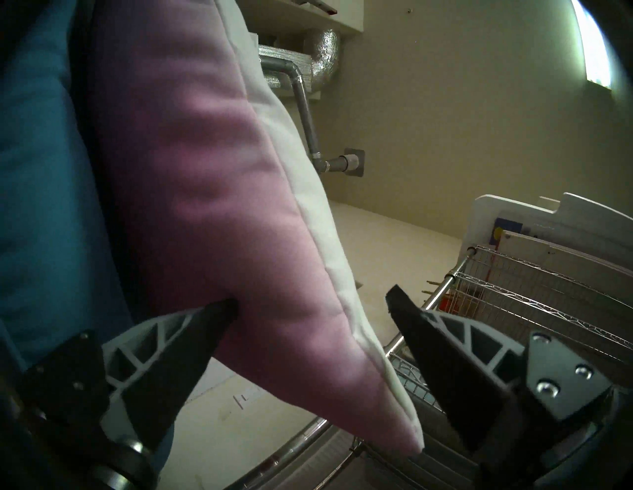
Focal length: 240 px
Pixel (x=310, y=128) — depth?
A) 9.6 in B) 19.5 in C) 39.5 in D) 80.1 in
D
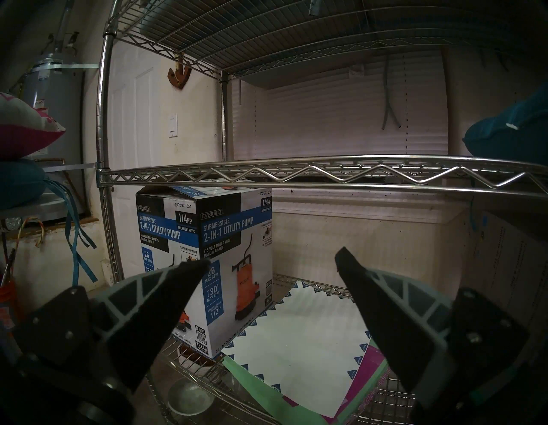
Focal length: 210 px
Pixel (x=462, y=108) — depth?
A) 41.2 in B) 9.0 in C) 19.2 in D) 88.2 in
C
